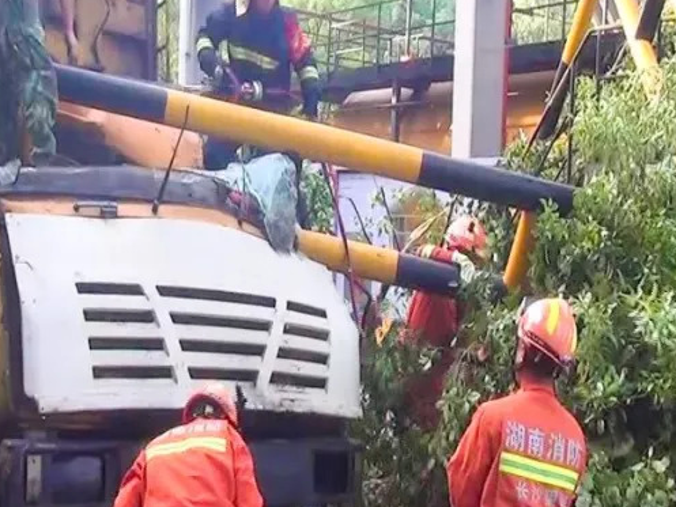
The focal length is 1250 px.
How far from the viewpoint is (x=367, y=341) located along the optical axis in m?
5.18

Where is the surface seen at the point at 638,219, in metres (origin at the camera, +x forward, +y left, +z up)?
(4.33, -1.03, 0.11)

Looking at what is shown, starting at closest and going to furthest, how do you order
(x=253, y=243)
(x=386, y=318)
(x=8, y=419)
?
1. (x=8, y=419)
2. (x=253, y=243)
3. (x=386, y=318)

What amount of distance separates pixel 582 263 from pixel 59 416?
1.91m

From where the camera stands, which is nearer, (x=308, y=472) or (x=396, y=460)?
(x=308, y=472)

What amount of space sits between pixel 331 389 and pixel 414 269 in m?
0.98

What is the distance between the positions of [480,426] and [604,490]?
0.52 m

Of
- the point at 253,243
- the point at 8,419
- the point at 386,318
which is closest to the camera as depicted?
the point at 8,419

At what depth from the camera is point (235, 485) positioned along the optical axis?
352cm

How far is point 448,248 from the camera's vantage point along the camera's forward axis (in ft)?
17.6

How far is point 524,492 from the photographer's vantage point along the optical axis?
136 inches

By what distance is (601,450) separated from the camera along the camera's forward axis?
396cm

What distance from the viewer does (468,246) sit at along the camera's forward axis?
523cm

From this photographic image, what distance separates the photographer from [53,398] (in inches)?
140

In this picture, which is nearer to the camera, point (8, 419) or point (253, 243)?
point (8, 419)

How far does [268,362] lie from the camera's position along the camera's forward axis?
157 inches

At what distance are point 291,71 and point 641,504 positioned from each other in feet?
11.0

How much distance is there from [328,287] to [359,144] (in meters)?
0.60

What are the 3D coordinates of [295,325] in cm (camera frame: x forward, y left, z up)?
(414, 14, -24)

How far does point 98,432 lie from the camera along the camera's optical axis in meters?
3.73

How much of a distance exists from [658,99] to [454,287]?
3.45 ft

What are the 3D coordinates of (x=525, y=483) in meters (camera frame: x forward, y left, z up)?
(3.47, -0.52, -0.64)

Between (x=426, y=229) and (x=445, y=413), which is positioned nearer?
(x=445, y=413)
